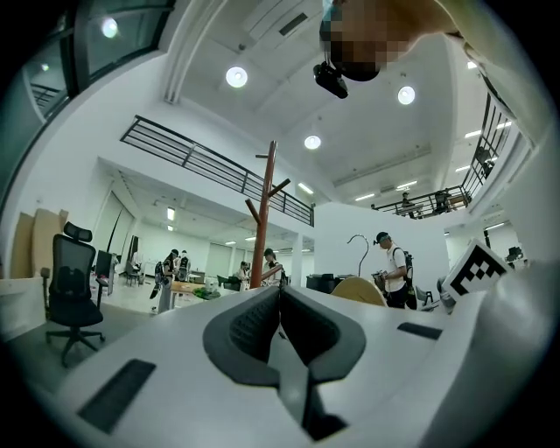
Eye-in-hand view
What's the camera depth reading for the spot at pixel column 391, row 230? Round it. Reply in plain English. Approximately 3.2 m.
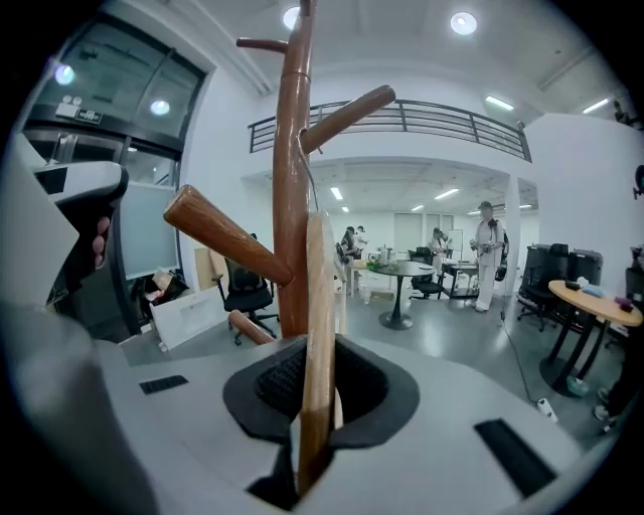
What's the camera depth reading for the spot at pixel column 453, row 297? Round it. Reply in plain English. Approximately 2.4 m.
